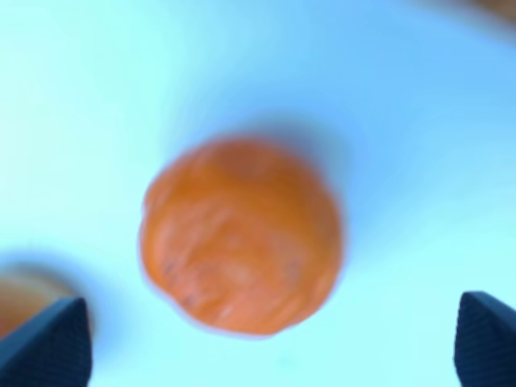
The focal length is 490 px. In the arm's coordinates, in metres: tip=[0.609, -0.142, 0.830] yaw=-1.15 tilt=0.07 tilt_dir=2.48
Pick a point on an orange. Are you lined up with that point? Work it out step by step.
Orange: pixel (242, 254)
Where the gripper would land: (271, 205)
Offset right in the picture ≈ -0.010 m
Offset up in the picture ≈ -0.017 m
Picture right, in the arm's axes = (cos(yaw), sin(yaw)) = (cos(-1.15), sin(-1.15)) = (0.408, -0.913)
Picture up, in the arm's axes = (-sin(yaw), cos(yaw)) = (0.913, 0.408)
Move = offset right * picture right + offset up * picture up = -0.010 * (0.408, -0.913) + (-0.017) * (0.913, 0.408) = (-0.020, 0.002) m
Goal = tip + move = (0.609, -0.142) + (-0.020, 0.002) = (0.589, -0.140) m
Distance to move = sqrt((-0.020)^2 + 0.002^2) = 0.02010 m
Lined up (within 0.02 m)? 0.02010 >= 0.02, so no
